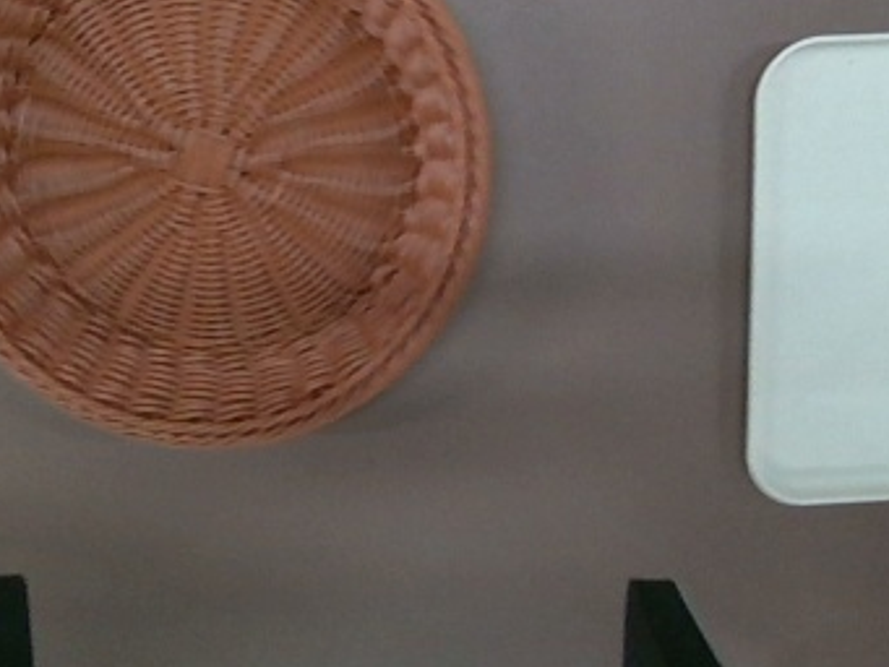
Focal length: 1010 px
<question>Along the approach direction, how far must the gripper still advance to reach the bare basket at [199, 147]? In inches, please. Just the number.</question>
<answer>15.4</answer>
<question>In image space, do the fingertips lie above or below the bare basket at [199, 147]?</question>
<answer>below</answer>
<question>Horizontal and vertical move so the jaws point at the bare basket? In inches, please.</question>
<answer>left by 3.9, up by 2.1</answer>
